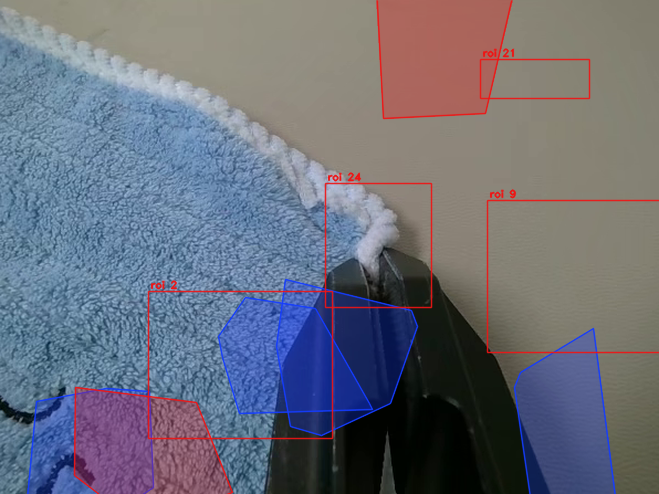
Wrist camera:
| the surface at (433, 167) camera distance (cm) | 12.0 |
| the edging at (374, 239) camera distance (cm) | 9.6 |
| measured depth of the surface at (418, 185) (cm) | 11.8 |
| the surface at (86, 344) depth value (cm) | 9.2 |
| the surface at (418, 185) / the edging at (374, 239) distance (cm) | 3.0 |
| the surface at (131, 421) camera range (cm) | 8.5 |
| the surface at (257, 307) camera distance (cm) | 9.6 |
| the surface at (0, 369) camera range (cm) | 9.2 |
